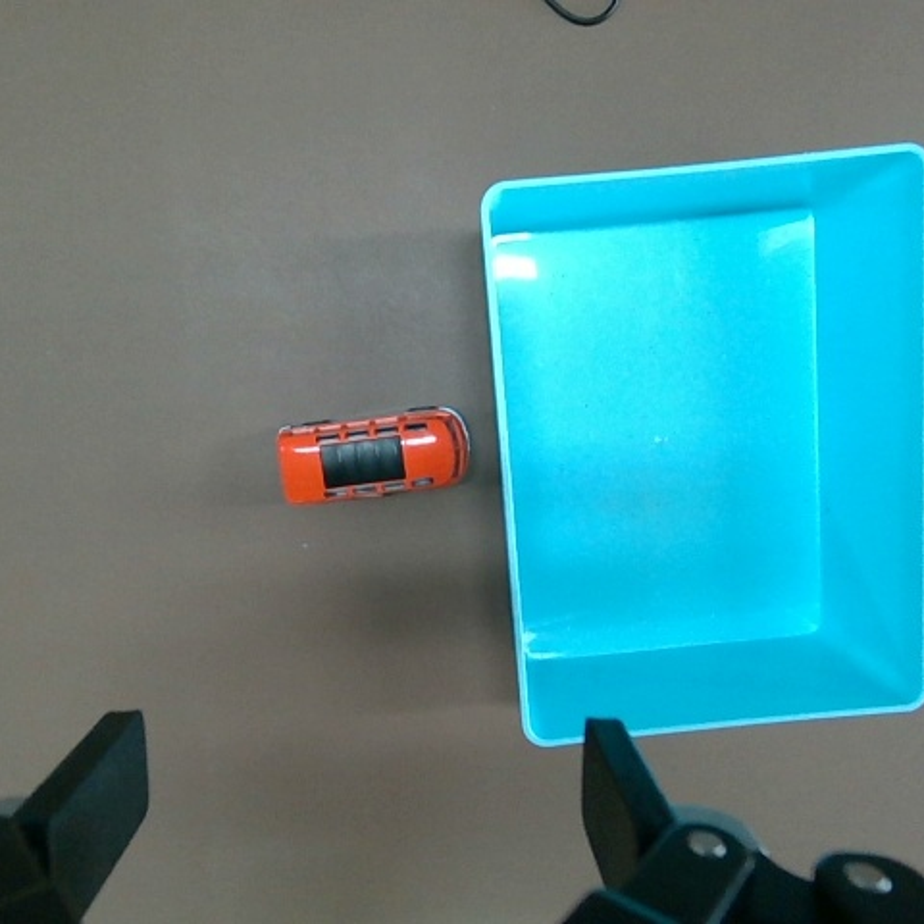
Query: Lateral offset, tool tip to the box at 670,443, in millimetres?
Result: Right by 186 millimeters
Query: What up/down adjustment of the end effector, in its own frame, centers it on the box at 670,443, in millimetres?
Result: Up by 34 millimeters
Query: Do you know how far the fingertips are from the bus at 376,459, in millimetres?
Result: Approximately 294 millimeters
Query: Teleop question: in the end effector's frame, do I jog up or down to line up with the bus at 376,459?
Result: Up
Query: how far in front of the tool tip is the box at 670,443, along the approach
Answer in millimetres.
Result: Approximately 352 millimeters
